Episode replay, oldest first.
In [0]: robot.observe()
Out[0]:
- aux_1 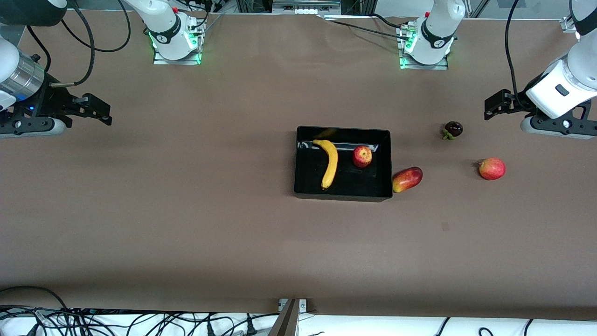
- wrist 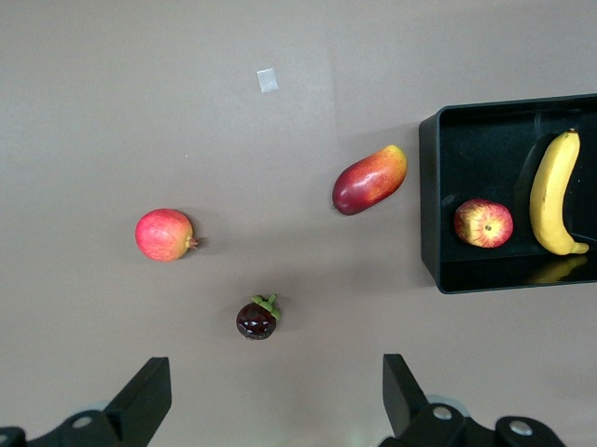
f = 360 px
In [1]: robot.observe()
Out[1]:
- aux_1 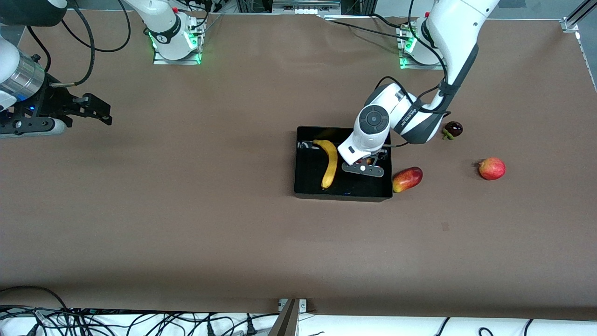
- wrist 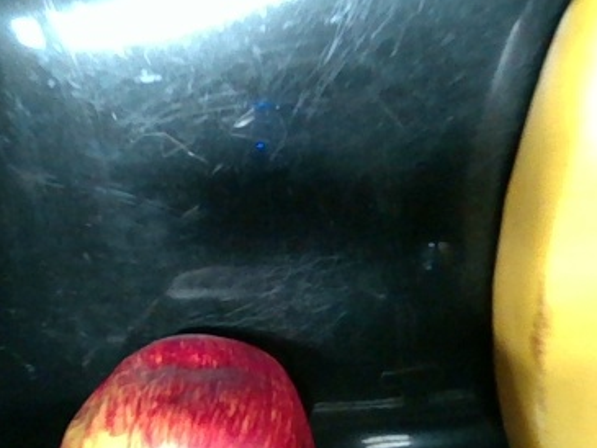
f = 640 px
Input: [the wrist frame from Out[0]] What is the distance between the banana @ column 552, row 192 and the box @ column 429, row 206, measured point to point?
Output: 182 mm
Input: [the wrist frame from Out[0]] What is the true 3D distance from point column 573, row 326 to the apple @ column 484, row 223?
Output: 281 mm
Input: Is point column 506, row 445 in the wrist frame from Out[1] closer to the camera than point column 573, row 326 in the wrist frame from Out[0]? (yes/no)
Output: yes
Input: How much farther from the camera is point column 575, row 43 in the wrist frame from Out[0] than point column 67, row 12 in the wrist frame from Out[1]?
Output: 330 mm
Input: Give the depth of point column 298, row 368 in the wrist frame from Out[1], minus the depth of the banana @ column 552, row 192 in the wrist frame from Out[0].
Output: -314 mm
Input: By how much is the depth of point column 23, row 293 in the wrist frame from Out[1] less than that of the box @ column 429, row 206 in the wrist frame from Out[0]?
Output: 312 mm
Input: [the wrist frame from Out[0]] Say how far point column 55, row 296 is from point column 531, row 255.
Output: 770 mm
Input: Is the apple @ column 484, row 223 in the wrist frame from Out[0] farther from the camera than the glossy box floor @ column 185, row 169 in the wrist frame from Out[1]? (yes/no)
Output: yes
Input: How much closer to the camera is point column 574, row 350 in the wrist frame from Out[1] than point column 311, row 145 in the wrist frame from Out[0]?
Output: 373 mm
